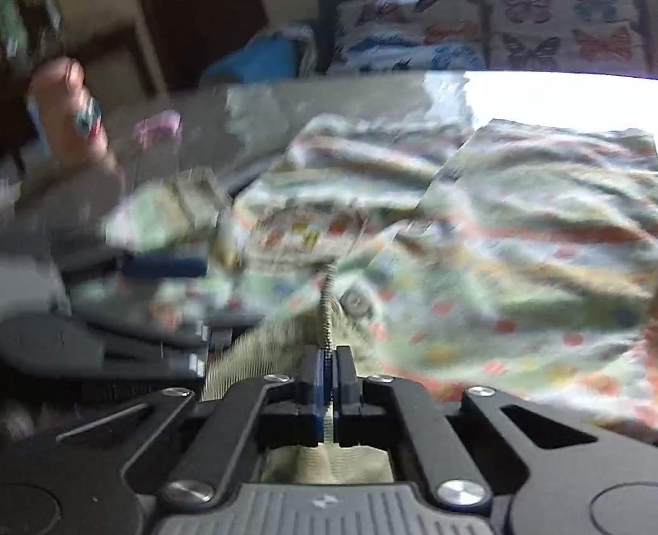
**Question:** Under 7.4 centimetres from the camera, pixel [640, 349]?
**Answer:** no

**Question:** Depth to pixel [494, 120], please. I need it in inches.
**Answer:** Estimated at 15.4 inches.

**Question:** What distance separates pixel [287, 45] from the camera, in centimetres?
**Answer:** It's about 160.7 centimetres away.

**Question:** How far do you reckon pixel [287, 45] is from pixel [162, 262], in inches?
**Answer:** Straight line: 62.6 inches.

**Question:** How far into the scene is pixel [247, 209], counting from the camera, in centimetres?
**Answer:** 34.7 centimetres.

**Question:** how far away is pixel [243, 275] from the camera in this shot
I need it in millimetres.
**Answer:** Around 293 millimetres.

